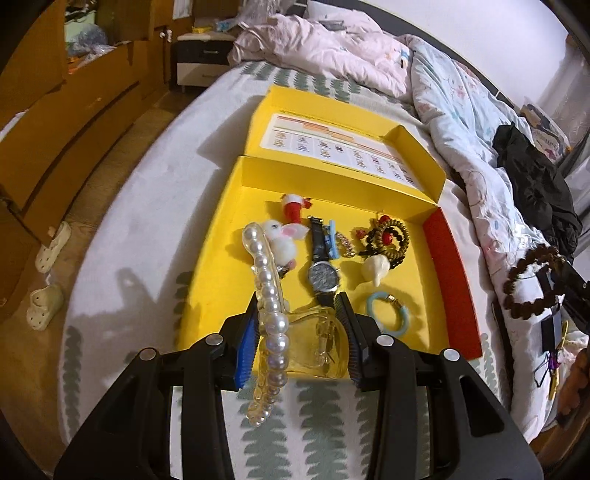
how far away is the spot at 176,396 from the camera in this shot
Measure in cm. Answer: 14.8 centimeters from the camera.
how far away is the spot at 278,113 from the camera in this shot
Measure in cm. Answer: 41.4 centimeters from the camera.
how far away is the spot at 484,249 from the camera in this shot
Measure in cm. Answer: 36.8 centimeters from the camera.
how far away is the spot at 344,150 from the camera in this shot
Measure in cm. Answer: 35.9 centimeters from the camera.
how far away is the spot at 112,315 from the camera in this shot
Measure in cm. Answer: 18.2 centimeters from the camera.
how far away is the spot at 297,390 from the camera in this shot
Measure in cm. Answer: 19.9 centimeters from the camera.
